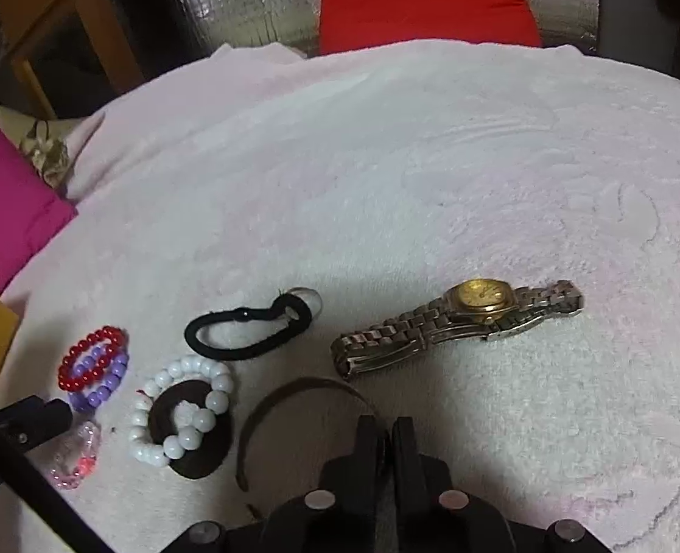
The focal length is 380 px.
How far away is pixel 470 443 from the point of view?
0.378ft

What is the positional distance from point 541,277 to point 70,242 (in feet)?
1.565

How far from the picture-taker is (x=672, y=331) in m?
0.117

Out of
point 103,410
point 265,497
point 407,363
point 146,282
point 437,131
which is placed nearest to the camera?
point 265,497

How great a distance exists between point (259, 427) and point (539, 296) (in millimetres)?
130

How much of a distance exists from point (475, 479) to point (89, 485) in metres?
0.193

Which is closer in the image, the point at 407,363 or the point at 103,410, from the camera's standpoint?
the point at 407,363

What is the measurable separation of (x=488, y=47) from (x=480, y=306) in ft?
1.503

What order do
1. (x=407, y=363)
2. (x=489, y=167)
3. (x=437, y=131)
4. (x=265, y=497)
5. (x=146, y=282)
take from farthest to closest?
(x=437, y=131) > (x=146, y=282) > (x=489, y=167) > (x=407, y=363) > (x=265, y=497)

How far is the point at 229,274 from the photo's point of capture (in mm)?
214

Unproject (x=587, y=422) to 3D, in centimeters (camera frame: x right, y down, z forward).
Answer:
(8.9, 5.1, 10.6)

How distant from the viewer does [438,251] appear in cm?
18.0

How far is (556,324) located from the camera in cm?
13.6

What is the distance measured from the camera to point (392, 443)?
0.354 feet

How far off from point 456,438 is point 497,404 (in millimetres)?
20

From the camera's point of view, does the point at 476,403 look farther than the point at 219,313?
No

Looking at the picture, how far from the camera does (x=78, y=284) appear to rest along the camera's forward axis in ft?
0.934

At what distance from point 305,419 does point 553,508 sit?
0.099m

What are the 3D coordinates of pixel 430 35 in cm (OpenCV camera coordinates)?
(13.8, -41.8, 52.9)

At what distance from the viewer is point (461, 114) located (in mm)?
280

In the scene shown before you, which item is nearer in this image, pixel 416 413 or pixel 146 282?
pixel 416 413

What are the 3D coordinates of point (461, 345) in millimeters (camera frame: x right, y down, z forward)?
(49, 27, 142)

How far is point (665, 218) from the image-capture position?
15.9 centimetres
